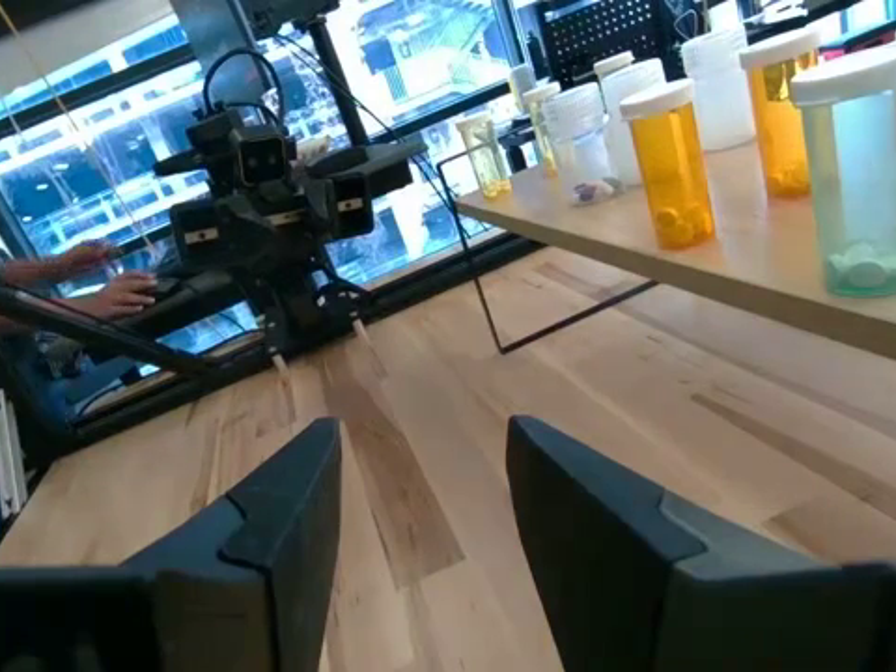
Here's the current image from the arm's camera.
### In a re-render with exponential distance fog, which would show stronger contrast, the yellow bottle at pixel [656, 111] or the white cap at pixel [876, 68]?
the white cap

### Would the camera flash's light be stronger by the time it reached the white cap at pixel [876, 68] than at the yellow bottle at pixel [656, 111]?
yes

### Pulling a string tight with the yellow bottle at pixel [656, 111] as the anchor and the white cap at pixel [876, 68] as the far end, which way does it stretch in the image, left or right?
right

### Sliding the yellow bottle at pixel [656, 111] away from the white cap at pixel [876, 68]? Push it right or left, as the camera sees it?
left

